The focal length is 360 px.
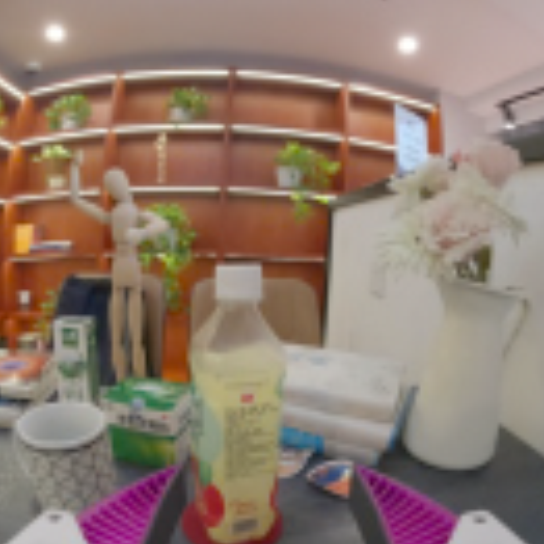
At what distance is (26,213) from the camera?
2257mm

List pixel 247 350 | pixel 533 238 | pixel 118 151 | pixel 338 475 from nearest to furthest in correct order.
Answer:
pixel 247 350 < pixel 338 475 < pixel 533 238 < pixel 118 151

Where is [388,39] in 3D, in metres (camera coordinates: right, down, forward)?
(0.799, -1.659, 2.029)

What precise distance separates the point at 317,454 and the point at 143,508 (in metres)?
0.32

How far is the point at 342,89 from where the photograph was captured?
2.49 meters

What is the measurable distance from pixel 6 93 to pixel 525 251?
2.98m

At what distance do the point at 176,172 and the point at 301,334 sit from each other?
1770mm

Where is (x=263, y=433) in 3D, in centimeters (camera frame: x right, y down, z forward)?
(-0.5, 9.4, 19.8)

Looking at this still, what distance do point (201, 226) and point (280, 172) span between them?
0.66 meters

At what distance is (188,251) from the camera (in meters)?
2.39

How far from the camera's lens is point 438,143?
266.8 cm

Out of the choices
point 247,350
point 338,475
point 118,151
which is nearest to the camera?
point 247,350

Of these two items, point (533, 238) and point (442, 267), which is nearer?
point (442, 267)

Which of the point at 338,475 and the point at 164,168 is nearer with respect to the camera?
the point at 338,475

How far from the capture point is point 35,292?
235.4 cm

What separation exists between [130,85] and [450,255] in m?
2.71

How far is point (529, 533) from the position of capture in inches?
7.79

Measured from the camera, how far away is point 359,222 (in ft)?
3.82

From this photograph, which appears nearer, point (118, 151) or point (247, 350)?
point (247, 350)

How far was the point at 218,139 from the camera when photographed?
247.0 cm

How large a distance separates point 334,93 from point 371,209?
1.96m

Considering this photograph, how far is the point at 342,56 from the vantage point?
7.670ft

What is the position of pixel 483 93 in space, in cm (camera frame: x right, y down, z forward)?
(182.3, -164.3, 245.5)
